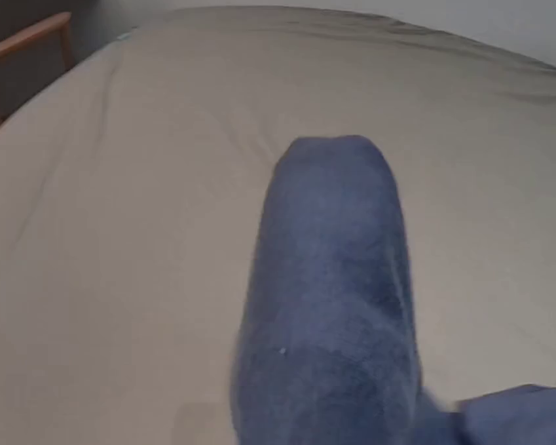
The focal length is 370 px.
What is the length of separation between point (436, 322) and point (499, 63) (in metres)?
0.97

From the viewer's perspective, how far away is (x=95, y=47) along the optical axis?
136.0 centimetres

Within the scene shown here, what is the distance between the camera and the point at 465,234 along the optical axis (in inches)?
15.17

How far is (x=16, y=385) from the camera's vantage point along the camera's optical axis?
0.26 meters

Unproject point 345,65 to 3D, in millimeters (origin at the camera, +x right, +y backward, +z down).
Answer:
(132, -744, -336)

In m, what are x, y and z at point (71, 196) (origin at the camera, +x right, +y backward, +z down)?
(-0.263, -0.435, -0.043)

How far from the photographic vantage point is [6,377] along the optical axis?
10.25 inches

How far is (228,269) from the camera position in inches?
13.67

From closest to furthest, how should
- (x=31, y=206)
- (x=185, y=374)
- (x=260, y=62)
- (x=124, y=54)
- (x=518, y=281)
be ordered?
(x=185, y=374), (x=518, y=281), (x=31, y=206), (x=260, y=62), (x=124, y=54)

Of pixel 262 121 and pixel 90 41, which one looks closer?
pixel 262 121

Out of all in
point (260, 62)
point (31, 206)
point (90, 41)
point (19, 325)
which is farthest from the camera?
point (90, 41)

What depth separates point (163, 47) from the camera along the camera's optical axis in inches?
33.36

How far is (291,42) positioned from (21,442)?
0.90 metres

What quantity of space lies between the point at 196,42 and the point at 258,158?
56.0cm

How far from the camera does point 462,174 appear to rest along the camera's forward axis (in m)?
0.47

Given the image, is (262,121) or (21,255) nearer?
(21,255)

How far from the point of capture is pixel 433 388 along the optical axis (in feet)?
0.84

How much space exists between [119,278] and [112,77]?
0.57m

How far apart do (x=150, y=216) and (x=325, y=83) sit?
1.391 ft

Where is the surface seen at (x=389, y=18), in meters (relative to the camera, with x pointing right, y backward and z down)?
(0.342, -1.110, -0.697)

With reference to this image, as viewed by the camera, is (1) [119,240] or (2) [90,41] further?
(2) [90,41]

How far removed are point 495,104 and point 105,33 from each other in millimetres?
1405

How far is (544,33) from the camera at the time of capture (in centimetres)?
97.7
